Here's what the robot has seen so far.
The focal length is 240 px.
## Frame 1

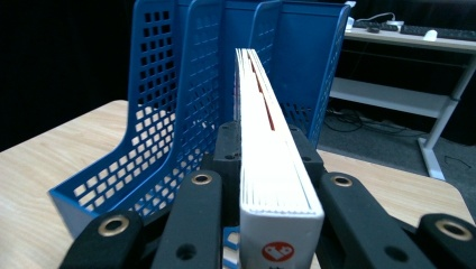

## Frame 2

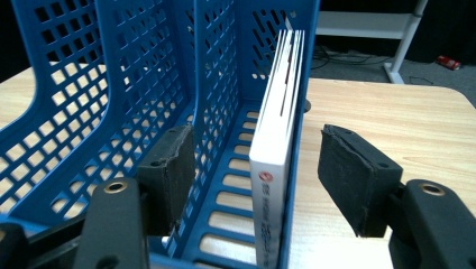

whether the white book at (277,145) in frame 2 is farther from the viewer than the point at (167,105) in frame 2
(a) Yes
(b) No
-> b
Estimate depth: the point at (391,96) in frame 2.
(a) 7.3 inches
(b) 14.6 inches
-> b
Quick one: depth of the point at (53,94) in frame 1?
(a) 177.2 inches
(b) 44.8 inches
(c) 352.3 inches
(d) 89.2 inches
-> b
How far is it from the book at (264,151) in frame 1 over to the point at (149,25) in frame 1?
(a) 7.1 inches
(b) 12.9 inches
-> b
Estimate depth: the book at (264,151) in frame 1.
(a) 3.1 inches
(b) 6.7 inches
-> a
